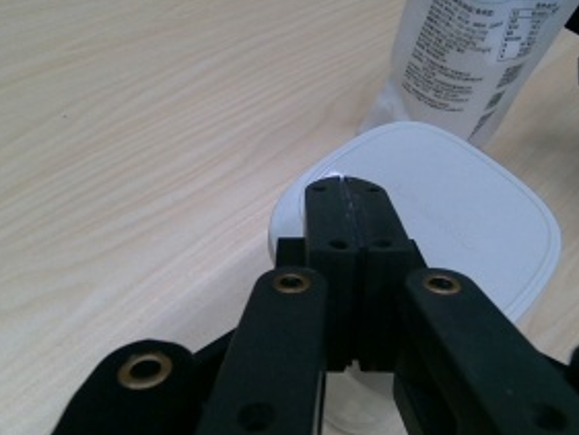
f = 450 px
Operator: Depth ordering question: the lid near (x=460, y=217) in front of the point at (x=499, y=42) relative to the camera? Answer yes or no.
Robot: Yes
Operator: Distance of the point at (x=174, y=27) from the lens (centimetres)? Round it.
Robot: Approximately 38 cm.
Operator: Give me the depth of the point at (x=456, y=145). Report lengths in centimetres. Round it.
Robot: 15 cm.
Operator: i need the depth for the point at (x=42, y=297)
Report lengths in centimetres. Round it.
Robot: Roughly 23 cm.
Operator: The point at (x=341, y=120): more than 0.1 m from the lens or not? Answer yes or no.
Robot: Yes
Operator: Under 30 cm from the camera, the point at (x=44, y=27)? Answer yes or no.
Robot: No
